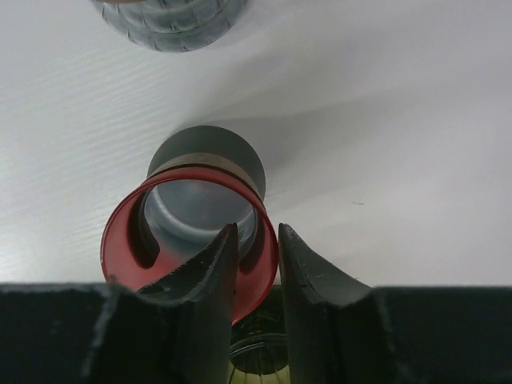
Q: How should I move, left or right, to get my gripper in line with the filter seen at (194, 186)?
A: Left
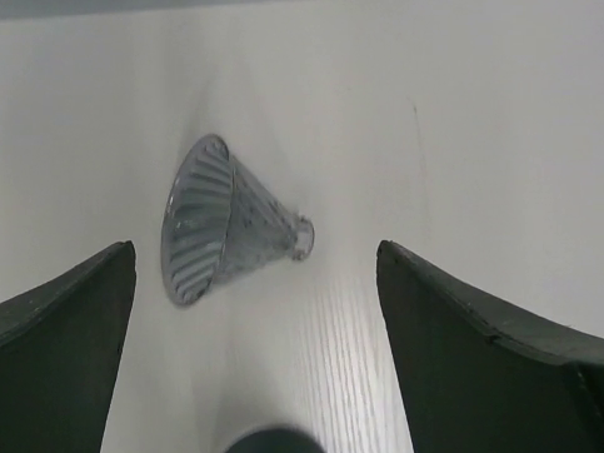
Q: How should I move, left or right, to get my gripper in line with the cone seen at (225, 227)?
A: Left
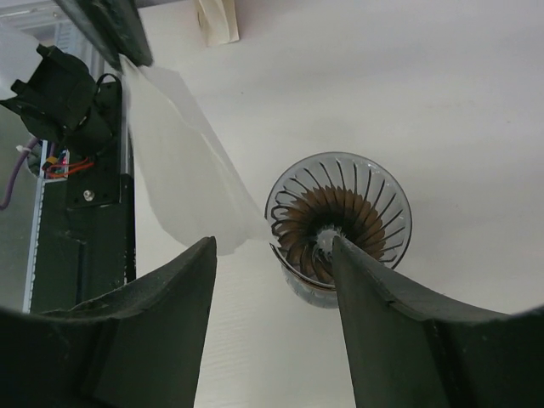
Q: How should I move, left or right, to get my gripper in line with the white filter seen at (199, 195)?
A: Left
